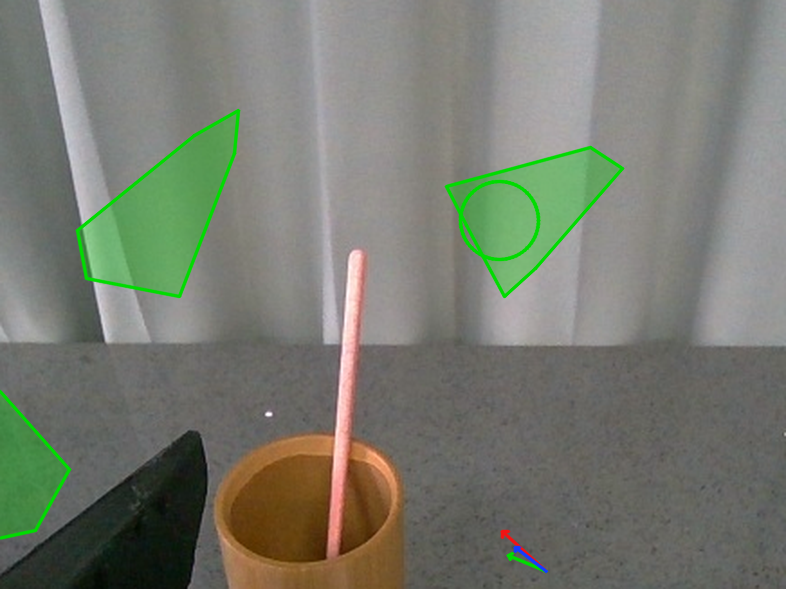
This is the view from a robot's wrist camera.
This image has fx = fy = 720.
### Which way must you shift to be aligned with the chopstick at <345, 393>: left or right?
left

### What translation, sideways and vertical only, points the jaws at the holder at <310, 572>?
left 53 millimeters and down 162 millimeters

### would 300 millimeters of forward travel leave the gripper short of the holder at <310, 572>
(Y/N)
N

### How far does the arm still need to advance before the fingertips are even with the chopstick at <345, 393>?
approximately 180 millimeters

